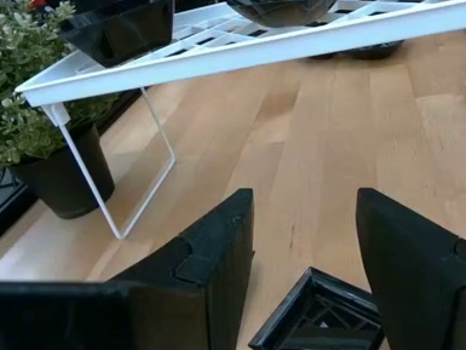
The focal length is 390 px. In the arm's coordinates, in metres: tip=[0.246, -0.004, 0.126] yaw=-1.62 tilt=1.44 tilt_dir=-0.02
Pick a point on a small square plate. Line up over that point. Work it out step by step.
Small square plate: at (326, 319)
Where the gripper would land: below the picture
Error right in the picture: about -0.005 m
Error up in the picture: about 0.064 m
Picture right, in the arm's axes = (cos(yaw), sin(yaw)) = (cos(-1.62), sin(-1.62)) = (-0.049, -0.999)
Picture up, in the arm's axes = (-sin(yaw), cos(yaw)) = (0.999, -0.049)
Move = error right * picture right + error up * picture up = -0.005 * (-0.049, -0.999) + 0.064 * (0.999, -0.049) = (0.064, 0.002) m
New position = tip + move = (0.246, -0.004) + (0.064, 0.002) = (0.310, -0.002) m
Distance to move = sqrt(0.064^2 + 0.002^2) = 0.064 m
Lined up to begin with (within 0.02 m)? 0.064 >= 0.02, so no
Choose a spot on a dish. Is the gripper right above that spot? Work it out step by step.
Dish: at (298, 6)
Where the gripper would land: below the picture
Error right in the picture: about 0.014 m
Error up in the picture: about 0.147 m
Picture right, in the arm's axes = (cos(yaw), sin(yaw)) = (cos(-1.62), sin(-1.62)) = (-0.049, -0.999)
Picture up, in the arm's axes = (-sin(yaw), cos(yaw)) = (0.999, -0.049)
Move = error right * picture right + error up * picture up = 0.014 * (-0.049, -0.999) + 0.147 * (0.999, -0.049) = (0.146, -0.021) m
New position = tip + move = (0.246, -0.004) + (0.146, -0.021) = (0.392, -0.025) m
Distance to move = sqrt(0.146^2 + (-0.021)^2) = 0.148 m
Lined up (within 0.02 m)? 0.148 >= 0.02, so no
